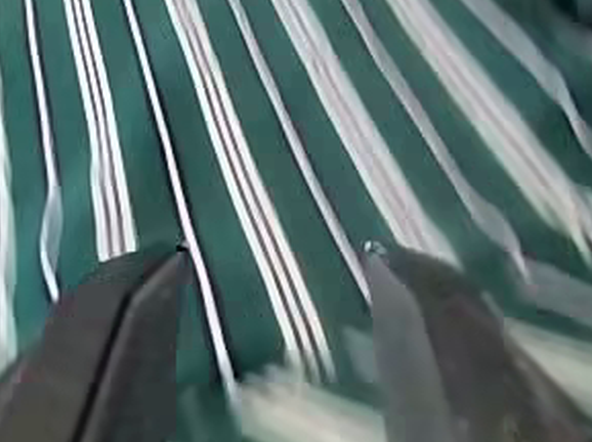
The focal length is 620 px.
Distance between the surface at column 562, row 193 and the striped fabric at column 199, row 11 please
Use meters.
0.143 metres
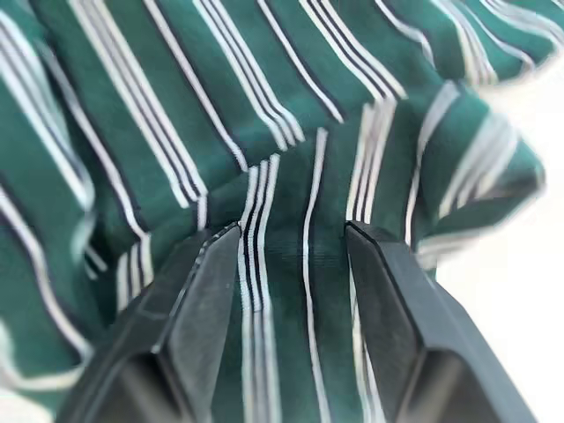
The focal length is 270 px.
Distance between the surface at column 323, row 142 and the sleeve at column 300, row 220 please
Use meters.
0.031 metres
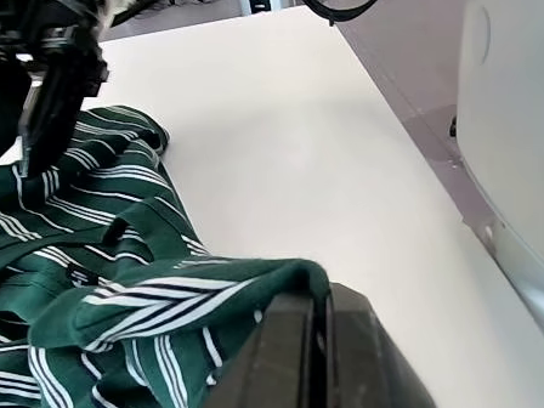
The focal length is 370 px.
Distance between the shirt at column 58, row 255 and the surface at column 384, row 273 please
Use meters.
0.197 metres
